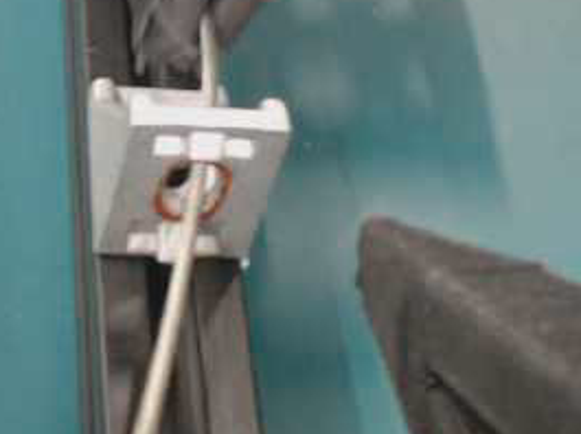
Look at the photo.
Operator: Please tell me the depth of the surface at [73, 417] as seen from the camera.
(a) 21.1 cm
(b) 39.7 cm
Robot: a
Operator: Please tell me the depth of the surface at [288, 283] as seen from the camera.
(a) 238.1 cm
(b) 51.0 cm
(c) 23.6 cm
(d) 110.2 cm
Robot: c
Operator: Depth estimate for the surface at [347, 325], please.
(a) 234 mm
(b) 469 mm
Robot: a
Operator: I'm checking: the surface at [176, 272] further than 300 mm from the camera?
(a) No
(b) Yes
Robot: a
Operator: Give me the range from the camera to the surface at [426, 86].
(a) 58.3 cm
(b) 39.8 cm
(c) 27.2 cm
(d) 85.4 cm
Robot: c
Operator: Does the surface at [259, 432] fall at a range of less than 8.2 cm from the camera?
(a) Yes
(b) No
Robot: b
